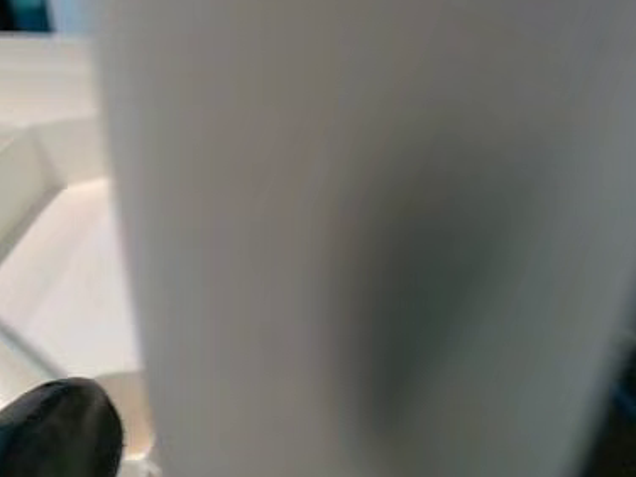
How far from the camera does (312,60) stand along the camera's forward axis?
0.157ft

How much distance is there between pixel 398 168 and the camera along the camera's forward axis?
0.167 ft

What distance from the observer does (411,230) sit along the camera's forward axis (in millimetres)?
52

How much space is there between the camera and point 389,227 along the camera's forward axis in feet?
0.170

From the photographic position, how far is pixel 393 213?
0.170ft

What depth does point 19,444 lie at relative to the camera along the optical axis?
0.067 meters

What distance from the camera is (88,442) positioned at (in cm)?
7.5

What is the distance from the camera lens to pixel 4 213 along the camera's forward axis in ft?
0.946

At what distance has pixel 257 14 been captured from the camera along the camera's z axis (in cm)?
4.8
